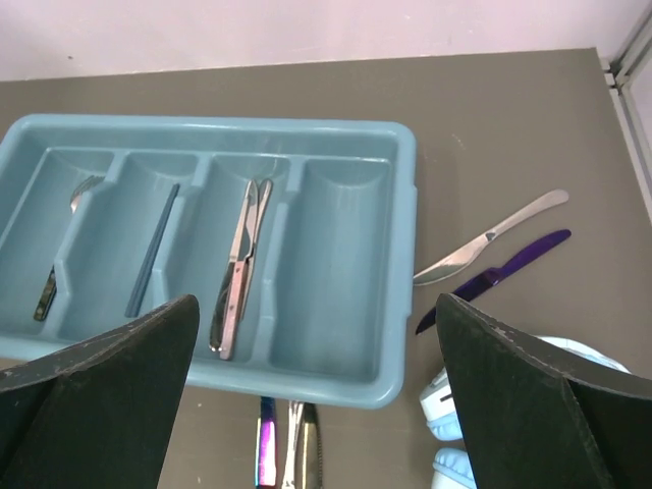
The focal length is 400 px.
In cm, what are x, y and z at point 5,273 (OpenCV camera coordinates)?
(-39.8, 3.2, 49.0)

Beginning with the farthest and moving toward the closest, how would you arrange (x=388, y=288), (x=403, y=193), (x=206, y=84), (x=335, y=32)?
(x=206, y=84) > (x=335, y=32) > (x=403, y=193) > (x=388, y=288)

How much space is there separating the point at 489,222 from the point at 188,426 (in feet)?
1.355

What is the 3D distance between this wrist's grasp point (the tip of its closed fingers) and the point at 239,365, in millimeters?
249

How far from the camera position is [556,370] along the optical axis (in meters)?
0.079

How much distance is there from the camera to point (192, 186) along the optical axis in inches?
19.43

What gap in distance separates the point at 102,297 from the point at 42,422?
1.543ft

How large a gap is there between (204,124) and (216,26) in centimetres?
21.0

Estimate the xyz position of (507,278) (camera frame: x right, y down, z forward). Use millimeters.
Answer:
(206, 35, 449)

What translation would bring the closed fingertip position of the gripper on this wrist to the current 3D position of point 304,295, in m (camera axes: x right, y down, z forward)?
(-0.021, 0.035, 0.309)

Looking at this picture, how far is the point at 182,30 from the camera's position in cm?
58.9

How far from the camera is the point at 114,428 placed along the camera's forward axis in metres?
0.090

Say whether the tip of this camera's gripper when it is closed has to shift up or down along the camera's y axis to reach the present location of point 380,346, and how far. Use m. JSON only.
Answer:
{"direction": "down", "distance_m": 0.066}

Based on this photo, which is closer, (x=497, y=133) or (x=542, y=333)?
(x=542, y=333)

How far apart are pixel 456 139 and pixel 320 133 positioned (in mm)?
202

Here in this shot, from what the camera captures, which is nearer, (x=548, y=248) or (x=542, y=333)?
(x=542, y=333)

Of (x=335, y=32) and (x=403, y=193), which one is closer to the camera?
(x=403, y=193)

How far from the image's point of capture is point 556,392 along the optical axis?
7.4 centimetres

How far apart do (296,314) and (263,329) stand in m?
0.055

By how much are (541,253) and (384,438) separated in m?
0.270

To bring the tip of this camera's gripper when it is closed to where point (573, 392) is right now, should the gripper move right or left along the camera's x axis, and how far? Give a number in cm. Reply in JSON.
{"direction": "right", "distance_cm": 4.7}

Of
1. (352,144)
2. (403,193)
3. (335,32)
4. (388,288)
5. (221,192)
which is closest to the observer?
(388,288)

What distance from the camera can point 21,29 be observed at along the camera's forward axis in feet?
1.974

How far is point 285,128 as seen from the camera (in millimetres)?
454

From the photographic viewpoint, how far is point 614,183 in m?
0.483

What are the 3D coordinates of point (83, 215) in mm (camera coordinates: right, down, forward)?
(-286, -38, 467)

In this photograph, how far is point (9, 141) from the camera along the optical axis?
50.3 centimetres
